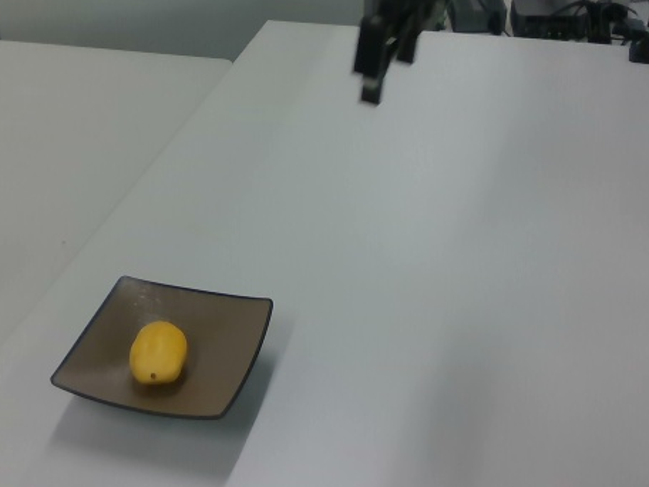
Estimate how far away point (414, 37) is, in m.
0.935
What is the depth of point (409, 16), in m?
0.853
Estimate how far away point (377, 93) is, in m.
0.890
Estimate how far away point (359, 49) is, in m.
0.843
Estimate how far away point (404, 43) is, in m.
0.945
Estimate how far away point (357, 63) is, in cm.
85.2
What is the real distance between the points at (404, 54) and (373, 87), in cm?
10.1
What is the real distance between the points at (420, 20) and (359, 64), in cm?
9.7
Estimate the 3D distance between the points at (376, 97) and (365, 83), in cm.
2.2
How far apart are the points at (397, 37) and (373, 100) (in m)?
0.069
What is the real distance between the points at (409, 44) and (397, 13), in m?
0.111
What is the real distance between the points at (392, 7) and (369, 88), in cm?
8.5
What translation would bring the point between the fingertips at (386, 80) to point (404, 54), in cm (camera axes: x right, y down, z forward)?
2.4, -3.2, 1.9
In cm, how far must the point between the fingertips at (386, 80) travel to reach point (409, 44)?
4.9
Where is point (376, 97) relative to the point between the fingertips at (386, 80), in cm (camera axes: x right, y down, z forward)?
-1.8, 2.6, -4.0
